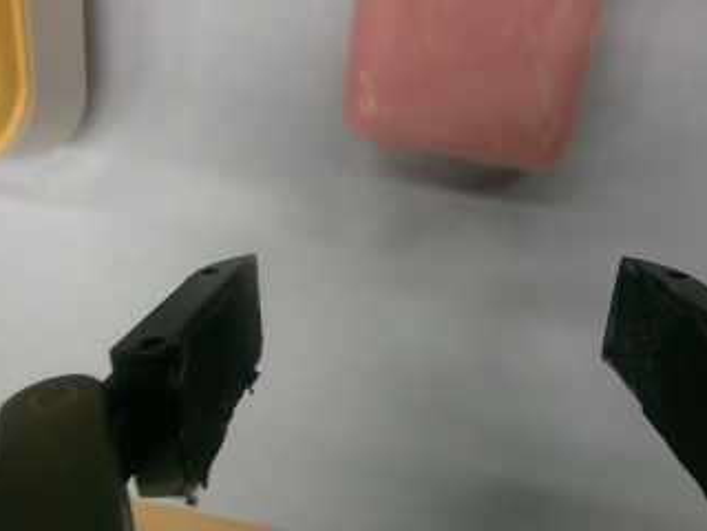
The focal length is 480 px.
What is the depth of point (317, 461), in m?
0.166
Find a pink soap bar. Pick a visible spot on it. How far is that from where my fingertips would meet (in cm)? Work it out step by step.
Where the fingertips would meet: at (423, 293), depth ≈ 11.2 cm
Pink soap bar: at (467, 80), depth ≈ 10.2 cm
Ahead = object depth − fingertip depth = 10.2 − 11.2 = -1.0 cm
Right of the fingertips ≈ 0.9 cm
Down from the fingertips ≈ -4.6 cm
Total distance = √(ahead² + right² + down²) = √((-1.0)² + 0.9² + (-4.6)²) = 4.8 cm
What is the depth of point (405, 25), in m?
0.101
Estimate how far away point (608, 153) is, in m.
0.130
